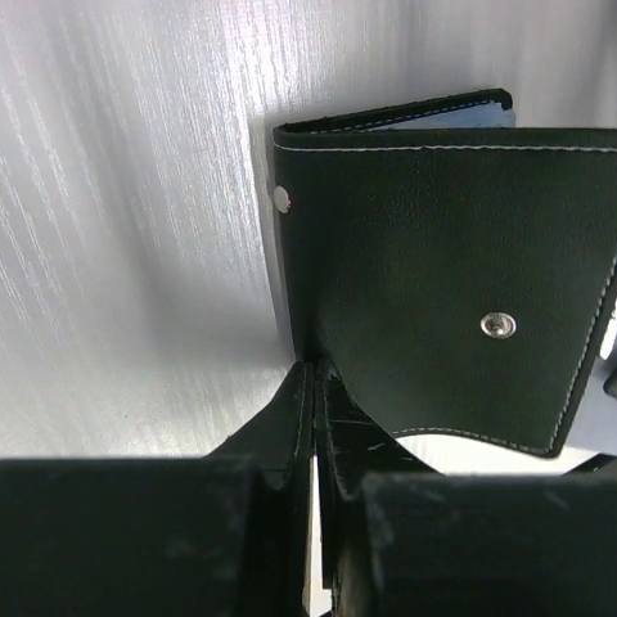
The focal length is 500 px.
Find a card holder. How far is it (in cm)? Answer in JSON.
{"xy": [432, 243], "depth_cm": 11.1}
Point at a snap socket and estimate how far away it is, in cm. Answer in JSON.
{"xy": [499, 327], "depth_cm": 11.7}
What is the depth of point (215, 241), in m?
0.12
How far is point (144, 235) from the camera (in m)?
0.12
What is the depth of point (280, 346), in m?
0.15
